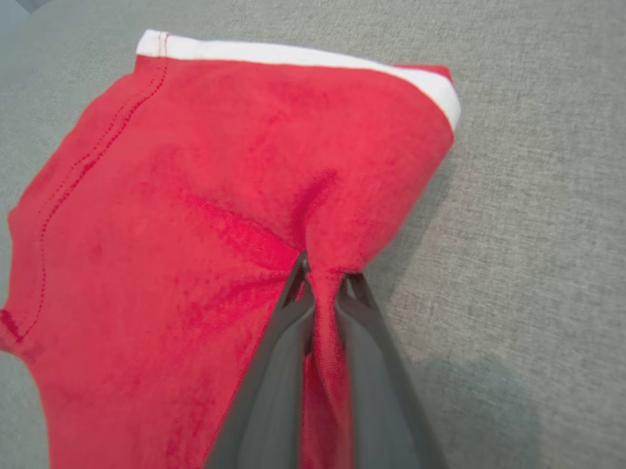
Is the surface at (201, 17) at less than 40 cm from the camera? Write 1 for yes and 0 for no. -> 1
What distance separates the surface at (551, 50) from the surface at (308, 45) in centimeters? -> 12.1 cm
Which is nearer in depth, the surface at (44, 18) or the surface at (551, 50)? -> the surface at (551, 50)
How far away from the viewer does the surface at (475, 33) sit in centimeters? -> 15.5 cm
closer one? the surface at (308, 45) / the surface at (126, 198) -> the surface at (126, 198)
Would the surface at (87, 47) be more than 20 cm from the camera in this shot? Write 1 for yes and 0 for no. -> 1
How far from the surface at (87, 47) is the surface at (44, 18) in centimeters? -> 15.3 cm
